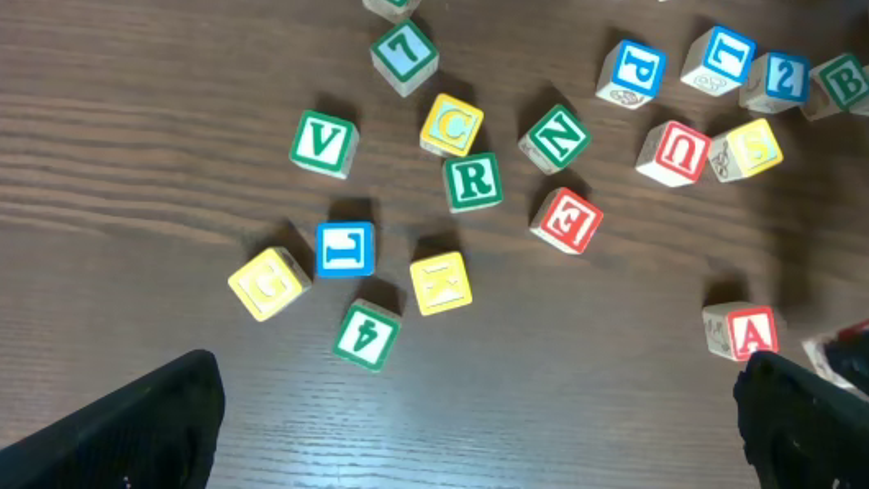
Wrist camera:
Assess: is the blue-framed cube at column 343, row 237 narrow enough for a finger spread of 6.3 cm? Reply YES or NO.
YES
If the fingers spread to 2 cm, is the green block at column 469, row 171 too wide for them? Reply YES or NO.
YES
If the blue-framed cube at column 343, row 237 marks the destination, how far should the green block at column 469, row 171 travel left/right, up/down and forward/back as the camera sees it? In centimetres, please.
left by 7.1 cm, down by 3.7 cm, back by 1.1 cm
